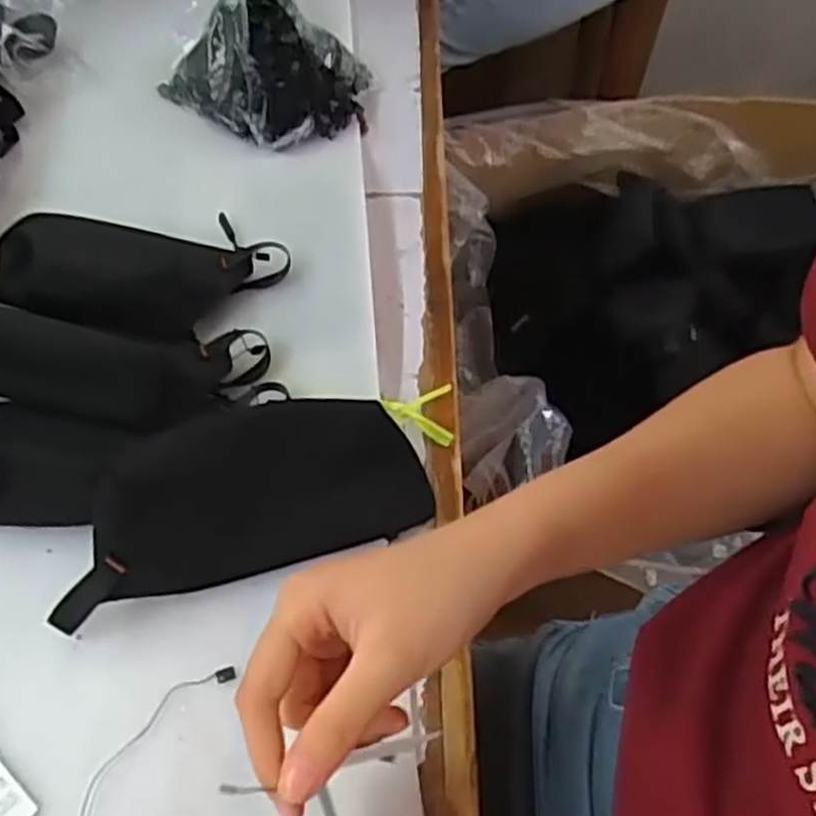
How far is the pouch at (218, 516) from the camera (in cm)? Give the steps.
Edges: (48, 618), (436, 504)
True size ≈ 23.1 cm
Size in the image = √((436 - 48)² + (618 - 504)²) = 404 px
Focal length ≈ 790 px
Depth = focal length × true size / size in the image = 790 × 23.1 / 404 = 45.2 cm
